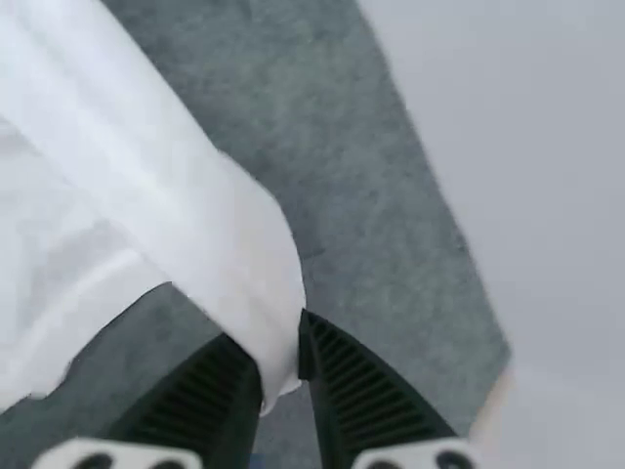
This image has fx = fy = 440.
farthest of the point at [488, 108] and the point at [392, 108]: point at [392, 108]
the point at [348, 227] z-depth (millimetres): 394
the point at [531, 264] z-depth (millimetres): 408
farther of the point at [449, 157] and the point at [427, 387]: point at [427, 387]
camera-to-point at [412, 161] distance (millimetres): 446
